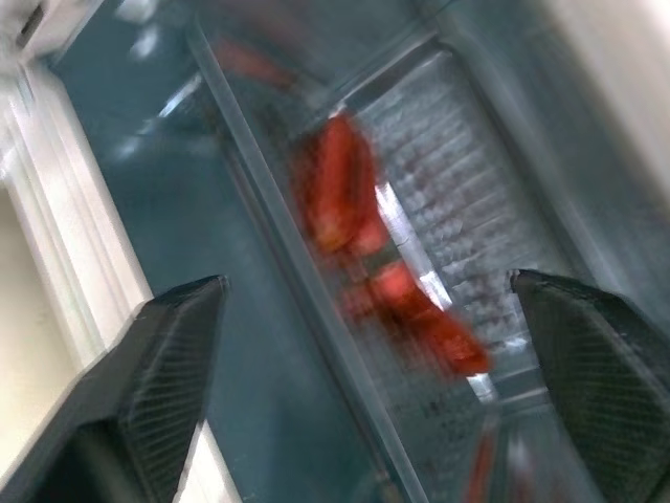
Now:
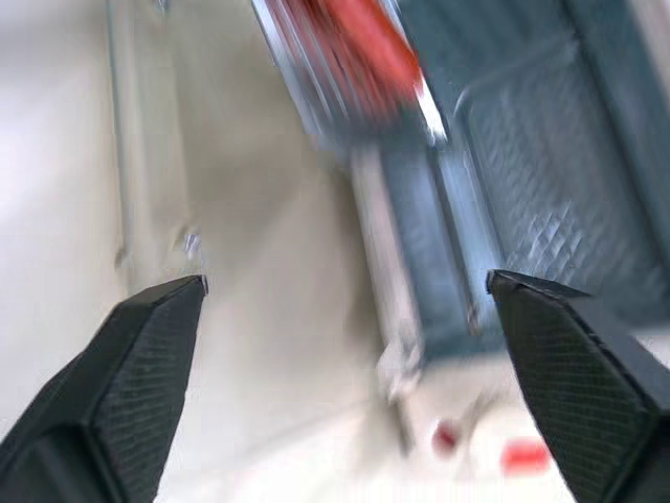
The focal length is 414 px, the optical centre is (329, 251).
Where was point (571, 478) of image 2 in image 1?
on the gripper
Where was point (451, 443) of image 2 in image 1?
out of view
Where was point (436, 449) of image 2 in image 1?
out of view
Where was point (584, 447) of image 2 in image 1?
on the gripper
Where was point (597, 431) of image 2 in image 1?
on the gripper
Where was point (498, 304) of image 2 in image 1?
on the gripper
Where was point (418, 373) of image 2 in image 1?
out of view
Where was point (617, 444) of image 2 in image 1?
on the gripper
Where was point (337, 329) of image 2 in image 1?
out of view
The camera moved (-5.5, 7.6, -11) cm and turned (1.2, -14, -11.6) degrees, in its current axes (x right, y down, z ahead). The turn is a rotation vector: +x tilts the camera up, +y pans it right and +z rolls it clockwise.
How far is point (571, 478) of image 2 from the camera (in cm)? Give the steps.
In image 1: it moves with the camera, so can't triangulate
Estimated depth ≈ 7.1 cm
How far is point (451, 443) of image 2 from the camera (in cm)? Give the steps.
In image 1: out of view, so can't triangulate
Estimated depth ≈ 22.5 cm
